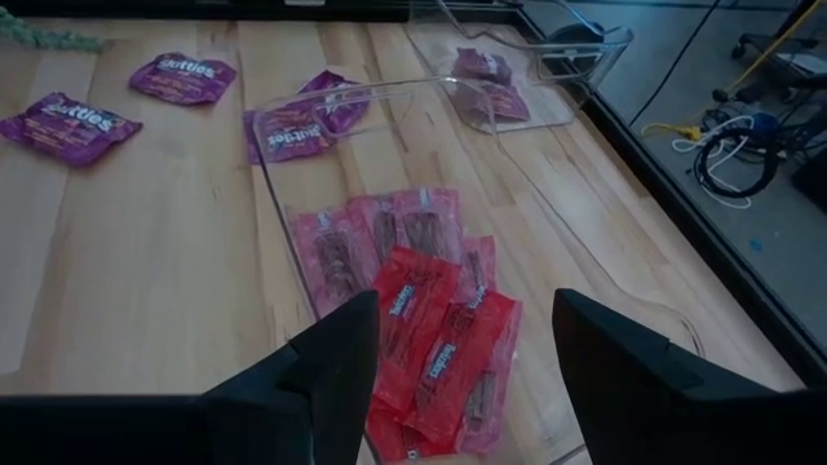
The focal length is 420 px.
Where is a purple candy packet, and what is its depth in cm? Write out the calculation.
Location: (478, 65)
Edges: (456, 60), (510, 71)
Size in pixels = sqrt((510 - 456)**2 + (71 - 60)**2) = 55 px
True size ~ 6.8 cm
Depth = focal length * true size / size in pixels = 420 * 6.8 / 55 = 51.9 cm
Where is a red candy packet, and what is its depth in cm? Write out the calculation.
Location: (415, 283)
Edges: (373, 393), (426, 256)
Size in pixels = sqrt((426 - 373)**2 + (393 - 256)**2) = 147 px
True size ~ 10.3 cm
Depth = focal length * true size / size in pixels = 420 * 10.3 / 147 = 29.4 cm
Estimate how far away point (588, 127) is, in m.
0.49
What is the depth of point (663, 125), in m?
2.07
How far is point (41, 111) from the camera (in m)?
0.35
